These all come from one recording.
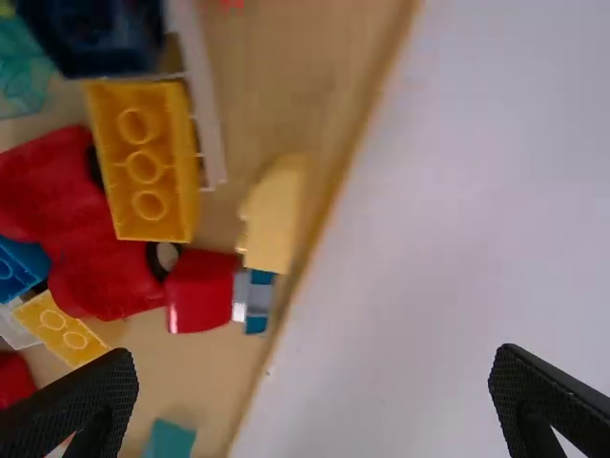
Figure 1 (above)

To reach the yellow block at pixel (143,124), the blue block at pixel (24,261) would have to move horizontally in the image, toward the right.
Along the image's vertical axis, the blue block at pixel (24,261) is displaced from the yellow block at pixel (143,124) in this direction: down.
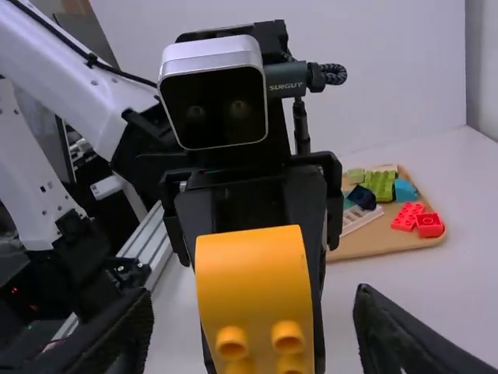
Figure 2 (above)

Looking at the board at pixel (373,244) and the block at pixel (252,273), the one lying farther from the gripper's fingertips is the board.
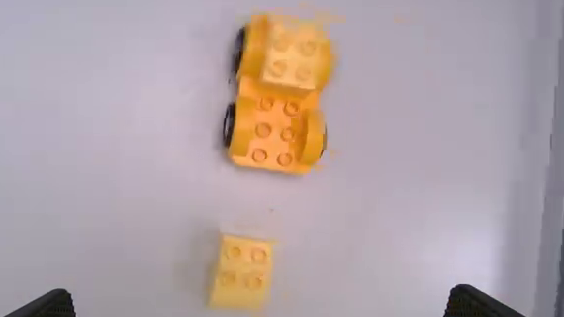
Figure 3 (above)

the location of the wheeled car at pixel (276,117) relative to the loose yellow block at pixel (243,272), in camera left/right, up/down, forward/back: 2.0 cm right, 9.4 cm up and 0.6 cm forward
